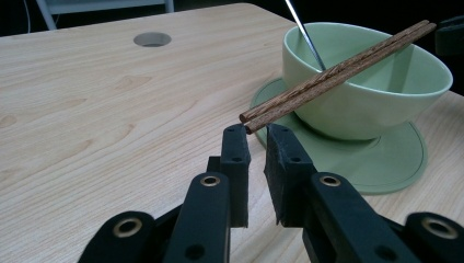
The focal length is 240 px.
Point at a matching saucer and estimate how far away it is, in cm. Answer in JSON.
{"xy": [381, 163], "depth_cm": 18.9}
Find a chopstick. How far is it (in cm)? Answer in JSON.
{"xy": [316, 89], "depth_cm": 12.5}
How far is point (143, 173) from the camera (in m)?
0.168
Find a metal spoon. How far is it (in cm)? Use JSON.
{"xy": [297, 19], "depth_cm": 21.1}
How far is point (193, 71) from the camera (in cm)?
27.3
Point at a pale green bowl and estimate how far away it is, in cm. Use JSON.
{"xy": [384, 95], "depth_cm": 14.1}
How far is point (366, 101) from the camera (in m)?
0.147
